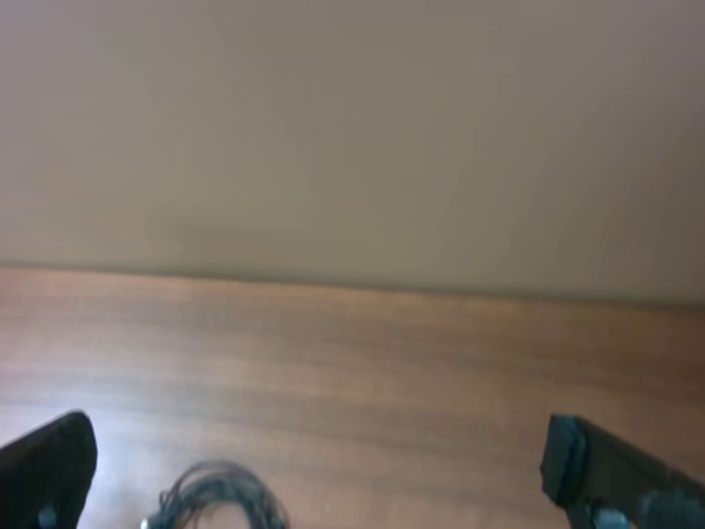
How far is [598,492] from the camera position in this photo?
0.271 feet

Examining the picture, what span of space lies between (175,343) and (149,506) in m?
0.221

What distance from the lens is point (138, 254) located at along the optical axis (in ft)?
2.440

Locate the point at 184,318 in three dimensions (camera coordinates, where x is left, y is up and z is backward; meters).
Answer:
(0.253, -0.080, -0.701)

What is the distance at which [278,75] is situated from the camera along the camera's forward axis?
49.5 cm

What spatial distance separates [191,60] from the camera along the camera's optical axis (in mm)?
494

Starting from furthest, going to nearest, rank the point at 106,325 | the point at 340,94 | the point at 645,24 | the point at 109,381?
the point at 106,325 > the point at 109,381 > the point at 340,94 > the point at 645,24

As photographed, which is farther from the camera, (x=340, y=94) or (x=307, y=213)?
(x=307, y=213)

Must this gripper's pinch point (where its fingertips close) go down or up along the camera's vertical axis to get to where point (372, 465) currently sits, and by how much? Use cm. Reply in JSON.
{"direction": "down", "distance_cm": 19.3}

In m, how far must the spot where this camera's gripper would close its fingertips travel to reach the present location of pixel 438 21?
0.437

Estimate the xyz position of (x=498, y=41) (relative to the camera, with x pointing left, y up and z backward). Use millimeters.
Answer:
(-134, 206, -445)

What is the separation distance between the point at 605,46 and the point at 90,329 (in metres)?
0.738

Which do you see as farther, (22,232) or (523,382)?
(22,232)

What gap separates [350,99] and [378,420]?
1.220ft

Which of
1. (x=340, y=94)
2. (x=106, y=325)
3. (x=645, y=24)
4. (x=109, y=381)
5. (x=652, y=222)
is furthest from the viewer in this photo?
(x=106, y=325)

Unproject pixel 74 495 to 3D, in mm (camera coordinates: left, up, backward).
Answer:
(51, -43, -84)

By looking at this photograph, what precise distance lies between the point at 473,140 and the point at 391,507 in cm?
40.4

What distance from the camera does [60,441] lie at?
0.079 metres

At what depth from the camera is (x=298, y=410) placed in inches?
23.24

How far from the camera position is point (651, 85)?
1.503 feet

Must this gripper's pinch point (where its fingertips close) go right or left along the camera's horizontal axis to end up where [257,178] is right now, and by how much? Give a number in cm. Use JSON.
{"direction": "left", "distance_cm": 11.6}

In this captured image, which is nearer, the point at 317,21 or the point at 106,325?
the point at 317,21

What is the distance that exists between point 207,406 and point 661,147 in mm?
596

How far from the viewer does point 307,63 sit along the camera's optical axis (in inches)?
18.98

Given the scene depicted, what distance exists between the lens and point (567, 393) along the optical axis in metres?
0.586

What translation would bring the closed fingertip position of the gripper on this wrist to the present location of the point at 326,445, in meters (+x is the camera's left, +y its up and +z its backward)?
(0.025, -0.178, -0.463)

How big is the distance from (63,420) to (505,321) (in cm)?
63.7
